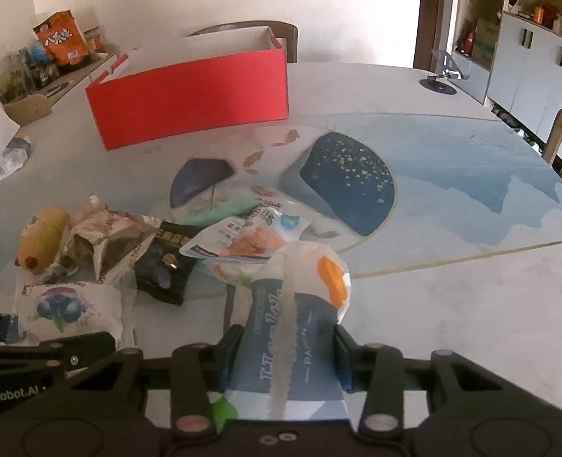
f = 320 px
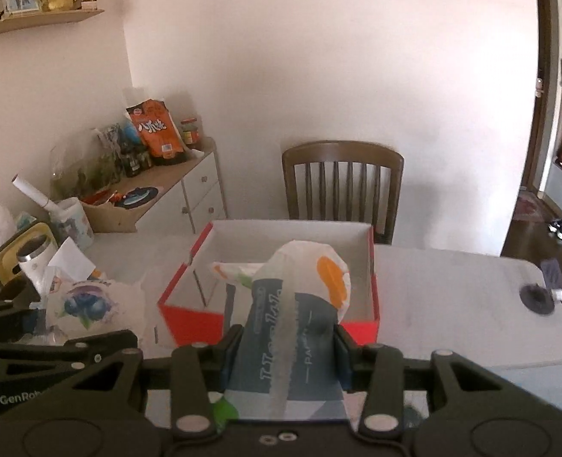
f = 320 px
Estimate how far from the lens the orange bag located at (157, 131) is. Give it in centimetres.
~104.6 cm
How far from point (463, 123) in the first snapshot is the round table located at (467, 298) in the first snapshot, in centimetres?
~35.5 cm
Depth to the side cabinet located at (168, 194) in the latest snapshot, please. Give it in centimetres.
~93.6 cm
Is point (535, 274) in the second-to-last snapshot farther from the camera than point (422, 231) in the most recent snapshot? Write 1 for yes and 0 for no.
0
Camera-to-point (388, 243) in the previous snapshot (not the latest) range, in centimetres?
~26.8 cm
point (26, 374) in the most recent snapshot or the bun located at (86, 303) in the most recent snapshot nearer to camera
point (26, 374) in the most recent snapshot
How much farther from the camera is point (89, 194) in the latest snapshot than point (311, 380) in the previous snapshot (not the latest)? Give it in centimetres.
78.3 cm
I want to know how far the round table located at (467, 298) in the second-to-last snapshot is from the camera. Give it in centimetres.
~22.2 cm
